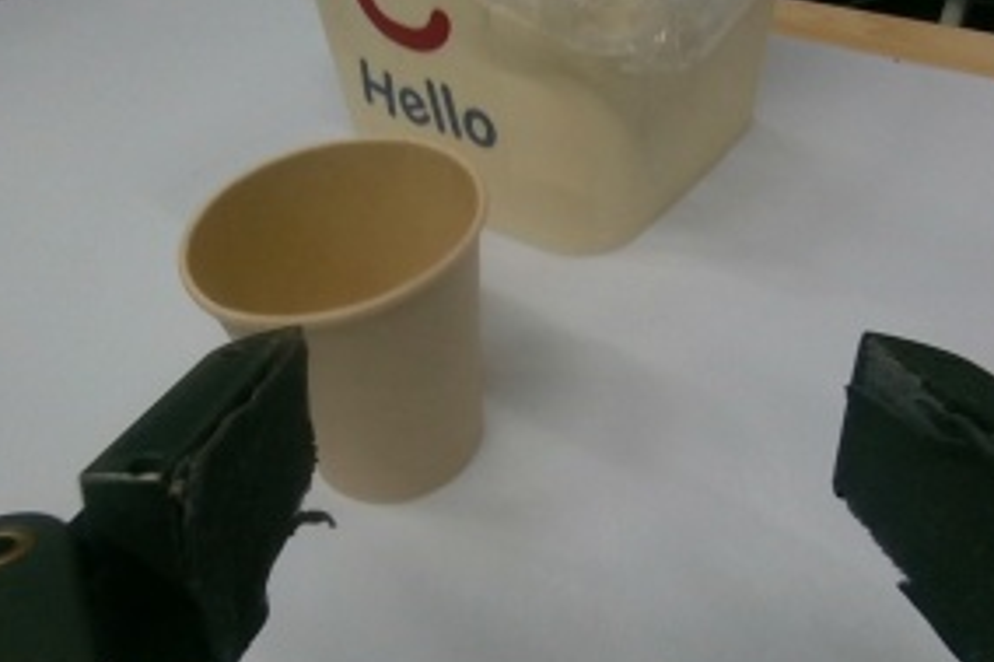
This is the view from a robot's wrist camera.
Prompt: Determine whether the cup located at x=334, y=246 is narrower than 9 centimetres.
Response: yes

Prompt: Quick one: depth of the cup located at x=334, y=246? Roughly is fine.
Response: That's 22 centimetres.

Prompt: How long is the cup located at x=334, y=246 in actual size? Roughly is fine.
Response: It measures roughly 9 centimetres.

